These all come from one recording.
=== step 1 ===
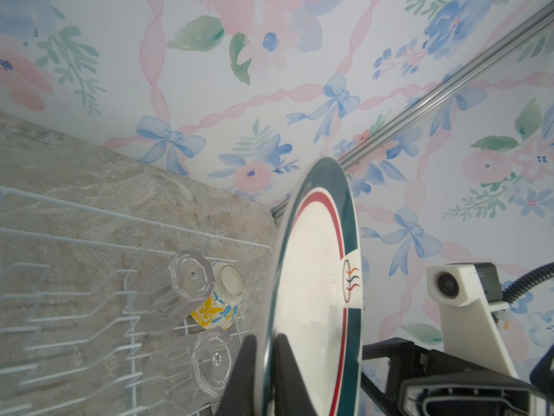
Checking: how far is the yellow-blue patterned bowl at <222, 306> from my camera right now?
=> approximately 36.3cm
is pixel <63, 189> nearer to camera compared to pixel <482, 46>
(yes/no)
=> yes
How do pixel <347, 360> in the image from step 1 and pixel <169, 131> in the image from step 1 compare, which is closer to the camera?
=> pixel <347, 360> in the image from step 1
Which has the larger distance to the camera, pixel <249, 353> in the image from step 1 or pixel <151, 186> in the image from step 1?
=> pixel <151, 186> in the image from step 1
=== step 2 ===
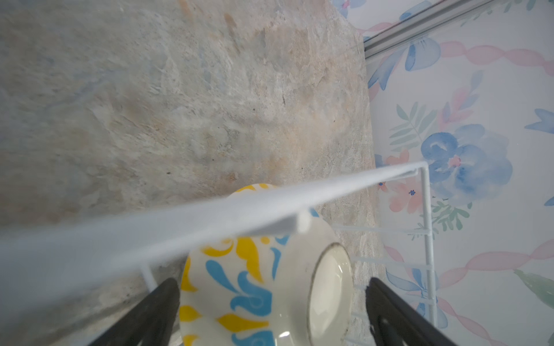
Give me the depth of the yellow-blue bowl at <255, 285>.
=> approximately 8.5cm
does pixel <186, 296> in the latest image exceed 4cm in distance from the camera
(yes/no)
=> yes
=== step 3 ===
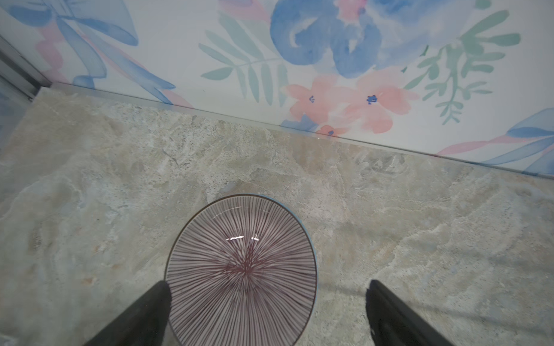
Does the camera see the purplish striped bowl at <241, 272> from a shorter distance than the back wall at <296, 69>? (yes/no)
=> yes
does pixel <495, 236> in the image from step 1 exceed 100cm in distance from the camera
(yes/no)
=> no
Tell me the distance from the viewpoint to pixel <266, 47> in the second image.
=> approximately 19.7cm
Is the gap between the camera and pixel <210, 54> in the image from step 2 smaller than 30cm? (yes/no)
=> yes
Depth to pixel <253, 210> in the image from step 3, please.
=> approximately 17.7cm
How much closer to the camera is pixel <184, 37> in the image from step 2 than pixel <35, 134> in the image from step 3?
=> 9.9cm
